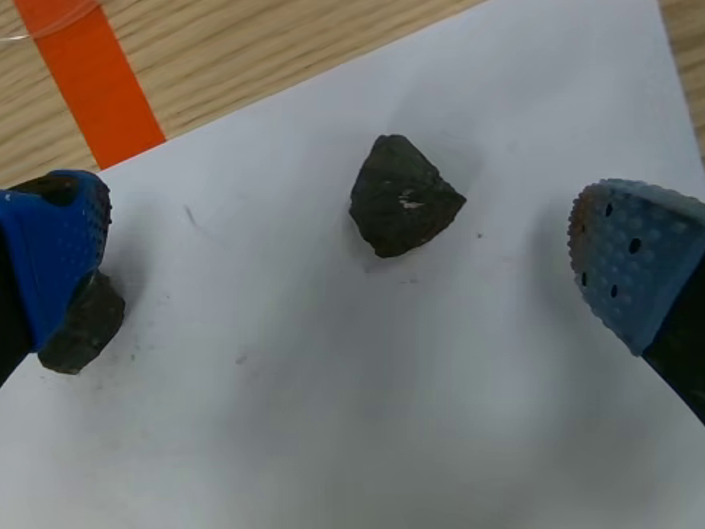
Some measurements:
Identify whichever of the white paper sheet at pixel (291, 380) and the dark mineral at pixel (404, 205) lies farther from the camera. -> Probably the white paper sheet.
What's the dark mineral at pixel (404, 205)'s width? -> Just about 2.1 cm.
